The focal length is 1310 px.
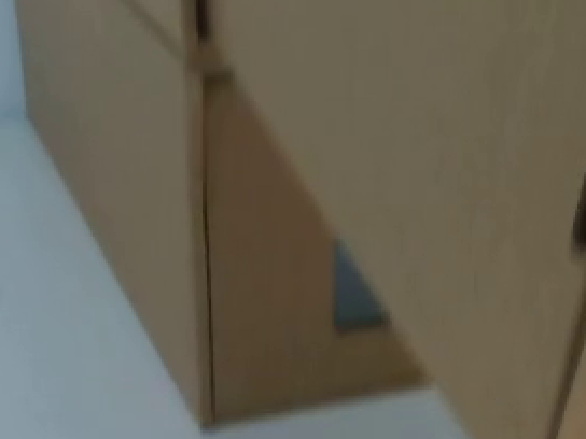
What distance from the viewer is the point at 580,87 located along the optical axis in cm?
18.5

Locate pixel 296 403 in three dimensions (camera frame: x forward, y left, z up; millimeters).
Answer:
(409, -1, -58)

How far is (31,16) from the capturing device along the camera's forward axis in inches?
21.92

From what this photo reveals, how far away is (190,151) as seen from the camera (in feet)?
1.211

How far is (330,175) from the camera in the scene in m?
0.282

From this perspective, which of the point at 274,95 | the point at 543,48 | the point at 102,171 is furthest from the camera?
the point at 102,171

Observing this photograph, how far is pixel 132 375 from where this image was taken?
42.7 cm

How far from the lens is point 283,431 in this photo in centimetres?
40.1

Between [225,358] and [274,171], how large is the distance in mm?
60

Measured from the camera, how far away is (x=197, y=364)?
1.299 ft

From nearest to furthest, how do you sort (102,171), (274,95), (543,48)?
(543,48), (274,95), (102,171)

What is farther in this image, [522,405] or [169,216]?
[169,216]

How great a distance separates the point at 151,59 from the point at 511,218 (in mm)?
200

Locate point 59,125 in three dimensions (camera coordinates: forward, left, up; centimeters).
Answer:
(54.2, 9.7, 3.9)

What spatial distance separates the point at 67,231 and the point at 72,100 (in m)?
0.052

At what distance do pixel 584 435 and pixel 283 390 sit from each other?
0.204m

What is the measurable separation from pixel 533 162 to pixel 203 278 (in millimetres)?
198

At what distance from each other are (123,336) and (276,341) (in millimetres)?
73

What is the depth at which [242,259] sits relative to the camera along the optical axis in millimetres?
386

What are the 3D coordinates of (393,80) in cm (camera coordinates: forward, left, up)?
(24.3, -1.8, 2.5)

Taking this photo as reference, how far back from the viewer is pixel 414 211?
0.797ft

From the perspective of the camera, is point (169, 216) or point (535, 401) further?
point (169, 216)

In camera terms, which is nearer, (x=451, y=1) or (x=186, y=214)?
(x=451, y=1)
